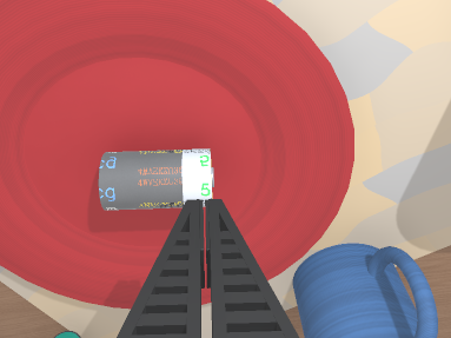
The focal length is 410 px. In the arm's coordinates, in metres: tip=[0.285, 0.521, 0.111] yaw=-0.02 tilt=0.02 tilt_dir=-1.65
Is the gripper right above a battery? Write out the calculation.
Battery: at (154, 178)
Going straight down, the gripper lands at: (202, 91)
Error right in the image: about -0.026 m
Error up in the image: about -0.037 m
Image right, in the arm's axes = (cos(yaw), sin(yaw)) = (cos(-0.02), sin(-0.02)) = (1.000, -0.020)
Image up, in the arm's axes = (-sin(yaw), cos(yaw)) = (0.020, 1.000)
Move = error right * image right + error up * image up = -0.026 * (1.000, -0.020) + (-0.037) * (0.020, 1.000) = (-0.027, -0.036) m
Target = tip + move = (0.285, 0.521) + (-0.027, -0.036) = (0.258, 0.485) m
Length of the move = sqrt((-0.027)^2 + (-0.036)^2) = 0.045 m
Lined up (within 0.02 m)? 0.045 >= 0.02, so no
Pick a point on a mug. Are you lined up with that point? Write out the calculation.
Mug: at (369, 320)
Going straight down, the gripper lands at: (202, 91)
Error right in the image: about 0.097 m
Error up in the image: about -0.129 m
Image right, in the arm's axes = (cos(yaw), sin(yaw)) = (cos(-0.02), sin(-0.02)) = (1.000, -0.020)
Image up, in the arm's axes = (-sin(yaw), cos(yaw)) = (0.020, 1.000)
Move = error right * image right + error up * image up = 0.097 * (1.000, -0.020) + (-0.129) * (0.020, 1.000) = (0.094, -0.131) m
Target = tip + move = (0.285, 0.521) + (0.094, -0.131) = (0.379, 0.390) m
Length of the move = sqrt(0.094^2 + (-0.131)^2) = 0.161 m
Lined up (within 0.02 m)? 0.161 >= 0.02, so no
